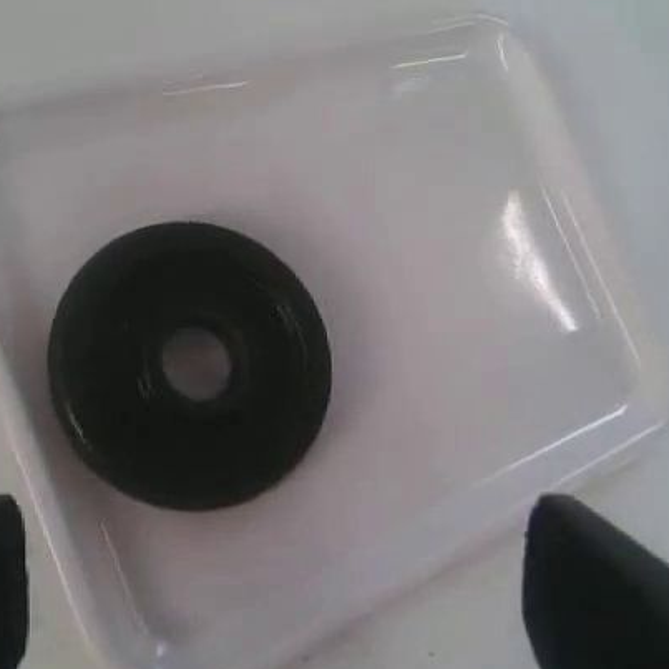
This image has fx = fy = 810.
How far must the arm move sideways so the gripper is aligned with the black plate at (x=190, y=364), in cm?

Left: 2.8 centimeters

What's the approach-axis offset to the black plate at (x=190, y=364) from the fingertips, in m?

Around 0.164 meters

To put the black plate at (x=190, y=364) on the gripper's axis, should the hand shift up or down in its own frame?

Down

